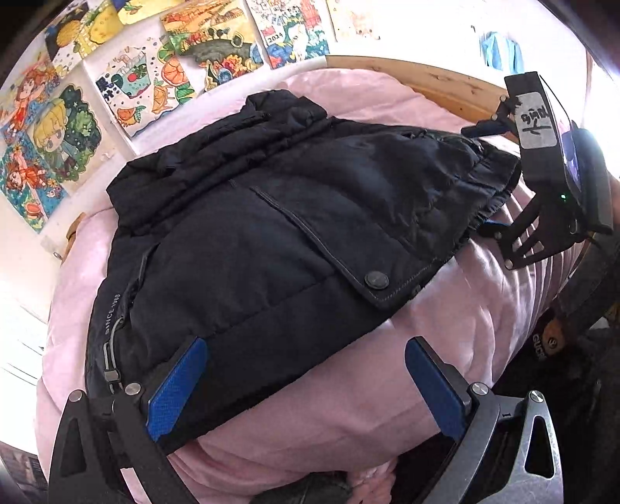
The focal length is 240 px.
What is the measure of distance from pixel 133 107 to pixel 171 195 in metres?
0.510

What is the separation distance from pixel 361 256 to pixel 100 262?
1.401 feet

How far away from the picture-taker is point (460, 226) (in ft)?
0.452

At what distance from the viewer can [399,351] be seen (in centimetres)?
12.4

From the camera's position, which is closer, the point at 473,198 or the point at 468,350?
the point at 468,350

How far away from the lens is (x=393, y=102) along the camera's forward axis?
1.305ft

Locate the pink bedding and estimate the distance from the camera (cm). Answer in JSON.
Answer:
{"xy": [446, 330], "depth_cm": 13.0}

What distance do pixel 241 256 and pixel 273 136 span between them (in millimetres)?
327

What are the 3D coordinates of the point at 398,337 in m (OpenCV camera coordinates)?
(0.055, 0.040, 0.130)

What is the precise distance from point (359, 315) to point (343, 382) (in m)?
0.038

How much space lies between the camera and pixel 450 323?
0.431ft

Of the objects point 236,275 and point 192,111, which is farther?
point 192,111

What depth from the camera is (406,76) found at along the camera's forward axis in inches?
16.83

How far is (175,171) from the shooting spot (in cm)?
35.7

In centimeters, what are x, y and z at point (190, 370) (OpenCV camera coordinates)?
(-4.8, 4.3, 8.7)

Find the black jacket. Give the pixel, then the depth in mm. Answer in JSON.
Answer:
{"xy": [271, 233], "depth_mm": 150}

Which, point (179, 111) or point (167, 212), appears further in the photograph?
point (179, 111)

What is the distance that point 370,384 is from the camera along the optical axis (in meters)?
0.116

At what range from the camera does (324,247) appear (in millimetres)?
145
